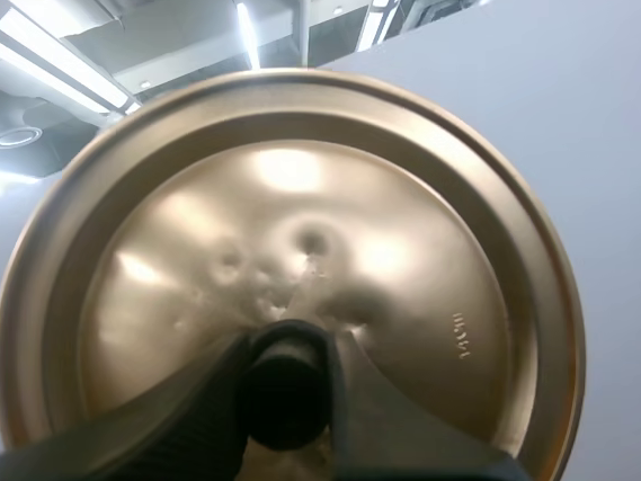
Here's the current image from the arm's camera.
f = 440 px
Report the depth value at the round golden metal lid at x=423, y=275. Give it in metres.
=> It's about 0.151 metres away.
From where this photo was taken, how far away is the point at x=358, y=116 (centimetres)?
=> 14.9 centimetres or so.
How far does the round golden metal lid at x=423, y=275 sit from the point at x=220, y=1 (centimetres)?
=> It comes to 270.8 centimetres.
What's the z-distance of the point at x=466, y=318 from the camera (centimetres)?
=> I'd say 15.0 centimetres.
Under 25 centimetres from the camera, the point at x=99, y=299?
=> Yes.
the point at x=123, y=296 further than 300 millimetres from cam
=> No.
